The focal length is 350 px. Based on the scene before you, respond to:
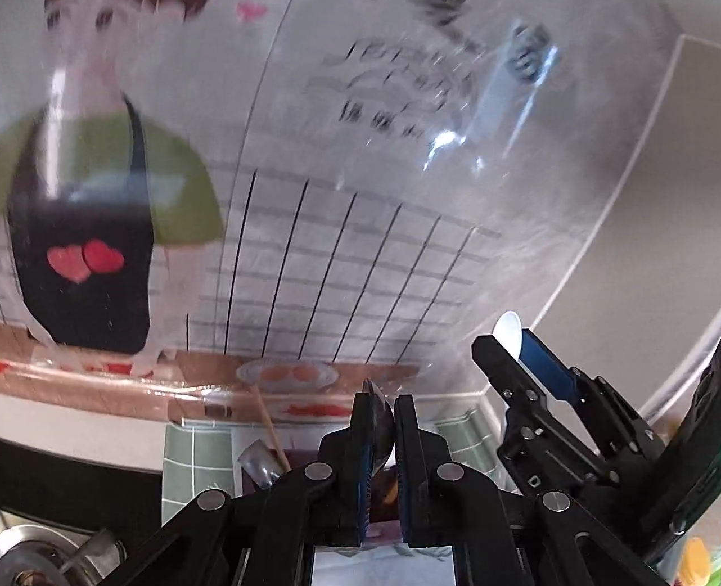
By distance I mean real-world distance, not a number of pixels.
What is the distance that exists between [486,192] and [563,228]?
130 mm

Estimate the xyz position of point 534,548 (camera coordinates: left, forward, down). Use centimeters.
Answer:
(-3.6, 5.1, 5.4)

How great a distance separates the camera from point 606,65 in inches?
8.90

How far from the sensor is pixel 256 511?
63 millimetres

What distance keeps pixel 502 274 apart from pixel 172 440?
430mm

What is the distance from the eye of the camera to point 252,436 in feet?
1.272

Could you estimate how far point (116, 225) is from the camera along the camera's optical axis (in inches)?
8.97

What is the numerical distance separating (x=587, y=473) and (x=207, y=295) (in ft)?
1.013

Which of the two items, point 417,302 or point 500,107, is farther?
point 417,302

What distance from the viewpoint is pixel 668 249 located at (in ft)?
0.865

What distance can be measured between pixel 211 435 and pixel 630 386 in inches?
19.56

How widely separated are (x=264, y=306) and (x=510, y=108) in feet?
0.940

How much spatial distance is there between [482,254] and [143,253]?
0.323 metres

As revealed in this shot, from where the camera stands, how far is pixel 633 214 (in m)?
0.310

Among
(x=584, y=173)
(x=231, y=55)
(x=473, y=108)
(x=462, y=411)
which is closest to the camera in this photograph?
(x=231, y=55)

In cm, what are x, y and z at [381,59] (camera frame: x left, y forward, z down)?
(-1.2, 20.8, -16.9)

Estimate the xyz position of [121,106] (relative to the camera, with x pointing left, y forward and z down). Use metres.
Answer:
(0.173, 0.176, -0.135)

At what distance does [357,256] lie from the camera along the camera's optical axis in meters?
0.309

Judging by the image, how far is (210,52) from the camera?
176 mm

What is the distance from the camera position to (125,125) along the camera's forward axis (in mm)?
186

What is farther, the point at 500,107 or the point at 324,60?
the point at 500,107

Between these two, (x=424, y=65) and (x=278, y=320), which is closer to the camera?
(x=424, y=65)

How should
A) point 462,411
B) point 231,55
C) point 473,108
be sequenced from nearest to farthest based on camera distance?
point 231,55, point 473,108, point 462,411
